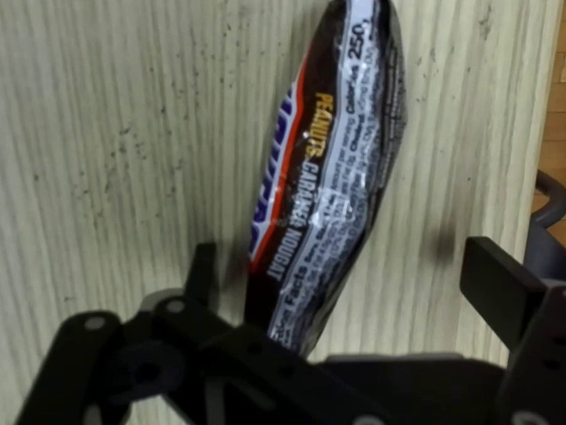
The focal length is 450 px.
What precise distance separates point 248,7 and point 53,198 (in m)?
0.087

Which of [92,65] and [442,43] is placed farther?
[442,43]

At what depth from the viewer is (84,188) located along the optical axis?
144 mm

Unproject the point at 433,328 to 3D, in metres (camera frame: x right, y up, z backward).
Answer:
(0.060, -0.046, -0.186)

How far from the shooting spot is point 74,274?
15.0 cm

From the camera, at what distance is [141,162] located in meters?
0.145

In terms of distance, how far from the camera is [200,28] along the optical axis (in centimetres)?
13.8

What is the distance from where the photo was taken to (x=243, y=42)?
5.59 inches

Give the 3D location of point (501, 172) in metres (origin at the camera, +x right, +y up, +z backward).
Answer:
(0.081, 0.015, -0.174)

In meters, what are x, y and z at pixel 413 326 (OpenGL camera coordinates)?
(0.051, -0.045, -0.184)

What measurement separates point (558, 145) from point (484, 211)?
98.9 centimetres

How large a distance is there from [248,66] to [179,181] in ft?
0.143

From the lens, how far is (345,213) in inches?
5.44

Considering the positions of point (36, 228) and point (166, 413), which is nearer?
point (36, 228)

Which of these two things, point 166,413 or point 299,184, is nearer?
point 299,184

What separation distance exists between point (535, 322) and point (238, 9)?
11.6cm

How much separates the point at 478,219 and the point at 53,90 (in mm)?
155

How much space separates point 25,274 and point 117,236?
3.3cm

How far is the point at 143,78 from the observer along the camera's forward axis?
5.45 inches

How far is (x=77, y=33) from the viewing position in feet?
0.431

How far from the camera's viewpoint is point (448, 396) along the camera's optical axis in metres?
0.086
